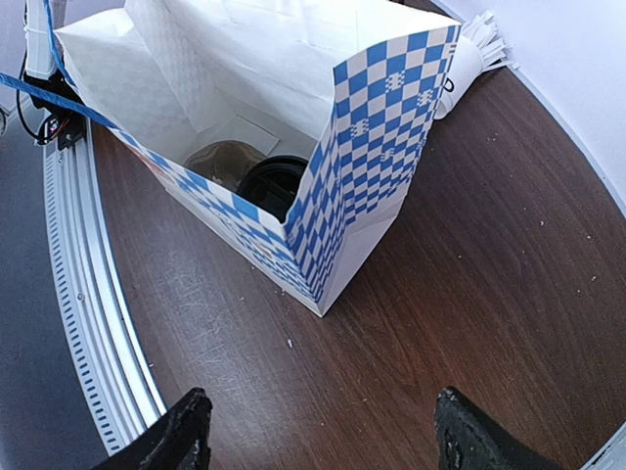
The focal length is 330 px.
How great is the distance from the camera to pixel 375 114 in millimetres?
172

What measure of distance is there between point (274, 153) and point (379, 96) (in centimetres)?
28.8

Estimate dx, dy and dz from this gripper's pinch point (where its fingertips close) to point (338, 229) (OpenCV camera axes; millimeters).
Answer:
(13, -57, 144)

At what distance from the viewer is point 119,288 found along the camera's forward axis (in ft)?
1.297

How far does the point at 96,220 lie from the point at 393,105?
0.465m

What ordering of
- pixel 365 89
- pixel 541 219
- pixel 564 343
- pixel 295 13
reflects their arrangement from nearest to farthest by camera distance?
pixel 365 89
pixel 295 13
pixel 564 343
pixel 541 219

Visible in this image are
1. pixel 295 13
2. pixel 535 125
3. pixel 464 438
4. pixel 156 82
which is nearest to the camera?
pixel 464 438

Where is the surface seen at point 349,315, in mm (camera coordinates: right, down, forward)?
(36, 93, 364)

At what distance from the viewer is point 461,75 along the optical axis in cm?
38.2

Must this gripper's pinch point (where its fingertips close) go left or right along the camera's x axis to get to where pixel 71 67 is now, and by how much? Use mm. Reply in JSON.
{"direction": "left", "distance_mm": 185}

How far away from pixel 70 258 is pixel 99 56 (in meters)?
0.341

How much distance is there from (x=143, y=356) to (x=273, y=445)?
0.196 meters

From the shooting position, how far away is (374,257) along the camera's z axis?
1.252ft

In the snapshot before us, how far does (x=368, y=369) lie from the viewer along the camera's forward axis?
343 millimetres

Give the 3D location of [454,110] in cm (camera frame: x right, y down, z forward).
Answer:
(20.1, -18.0, 43.7)

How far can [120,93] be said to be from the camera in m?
0.260

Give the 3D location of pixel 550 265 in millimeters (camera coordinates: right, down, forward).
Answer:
(301, 43, 357)

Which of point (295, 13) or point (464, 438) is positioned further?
point (295, 13)

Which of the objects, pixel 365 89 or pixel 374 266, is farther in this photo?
pixel 374 266

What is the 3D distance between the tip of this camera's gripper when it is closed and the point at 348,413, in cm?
28.0

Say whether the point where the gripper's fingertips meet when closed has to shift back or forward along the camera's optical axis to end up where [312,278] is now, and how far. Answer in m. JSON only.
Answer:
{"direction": "forward", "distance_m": 0.106}

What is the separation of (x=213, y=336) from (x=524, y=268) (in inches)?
15.39

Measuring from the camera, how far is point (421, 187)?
0.404 meters

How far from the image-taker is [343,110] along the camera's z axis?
6.11 inches

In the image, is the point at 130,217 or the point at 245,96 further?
the point at 130,217

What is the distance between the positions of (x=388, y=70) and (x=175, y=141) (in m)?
0.292

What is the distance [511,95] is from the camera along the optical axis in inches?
17.38
